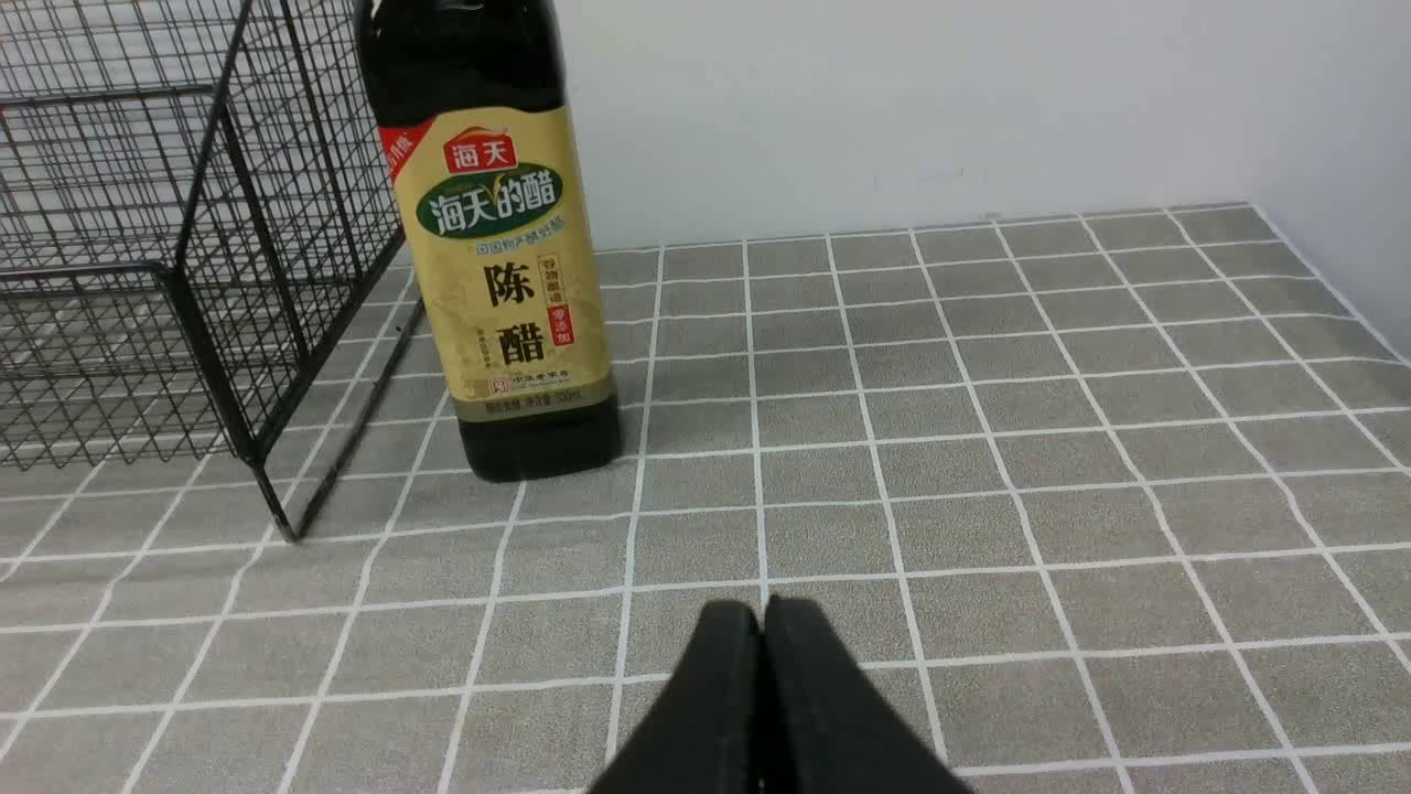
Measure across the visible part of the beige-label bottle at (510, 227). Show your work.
Physical size ≈ 6.2 cm
Endpoints: (410, 245), (586, 215)
Size in the image = √((586 - 410)² + (245 - 215)²) = 179 px
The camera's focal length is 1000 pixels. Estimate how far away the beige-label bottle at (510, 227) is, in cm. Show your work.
Distance = focal length × physical size / size in the image = 1000 × 6.2 / 179 = 34.6 cm
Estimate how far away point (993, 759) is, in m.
0.291
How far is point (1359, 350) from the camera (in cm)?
44.3
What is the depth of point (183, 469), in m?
0.450
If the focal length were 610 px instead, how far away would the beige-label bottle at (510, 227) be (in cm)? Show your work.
Distance = focal length × physical size / size in the image = 610 × 6.2 / 179 = 21.1 cm
